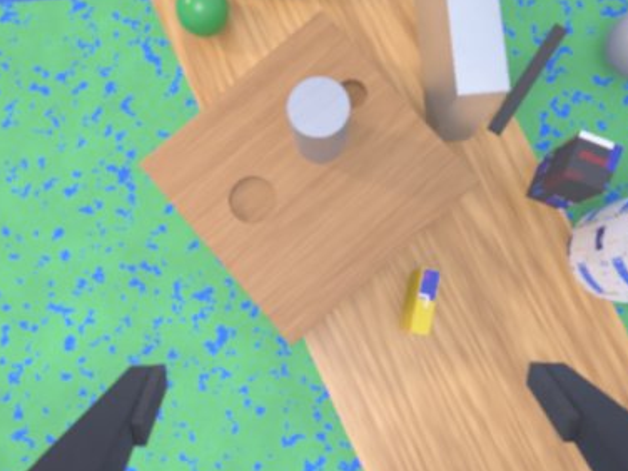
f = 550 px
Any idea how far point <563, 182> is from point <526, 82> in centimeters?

10.8 cm

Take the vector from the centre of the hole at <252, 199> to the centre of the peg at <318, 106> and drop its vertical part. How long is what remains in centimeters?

6.4 cm

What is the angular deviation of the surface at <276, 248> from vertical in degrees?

90 degrees

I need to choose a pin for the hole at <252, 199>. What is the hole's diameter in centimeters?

3.4 cm

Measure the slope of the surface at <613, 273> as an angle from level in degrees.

90 degrees

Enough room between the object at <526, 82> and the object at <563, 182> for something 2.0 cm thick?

Yes

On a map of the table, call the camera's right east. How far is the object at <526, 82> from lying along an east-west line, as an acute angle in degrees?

57 degrees

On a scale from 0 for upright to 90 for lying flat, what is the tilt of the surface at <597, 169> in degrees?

90 degrees

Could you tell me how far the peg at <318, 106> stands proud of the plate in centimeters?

6.2 cm

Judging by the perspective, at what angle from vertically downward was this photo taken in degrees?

7 degrees

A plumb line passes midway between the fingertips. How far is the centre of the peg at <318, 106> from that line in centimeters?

13.0 cm

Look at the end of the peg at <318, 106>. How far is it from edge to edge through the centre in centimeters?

3.7 cm

